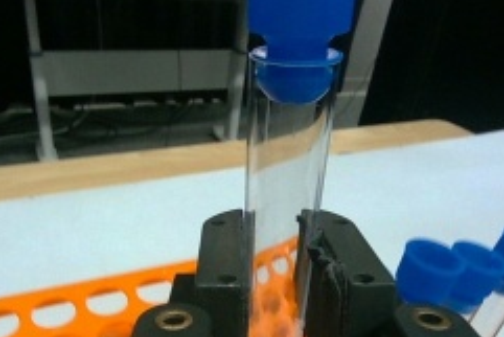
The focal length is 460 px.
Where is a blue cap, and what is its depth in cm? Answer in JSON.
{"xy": [429, 266], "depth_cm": 12.0}
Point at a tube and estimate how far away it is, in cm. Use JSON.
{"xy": [291, 84], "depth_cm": 6.2}
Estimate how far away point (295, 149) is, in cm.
6.8
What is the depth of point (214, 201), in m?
0.377
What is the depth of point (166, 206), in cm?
36.4
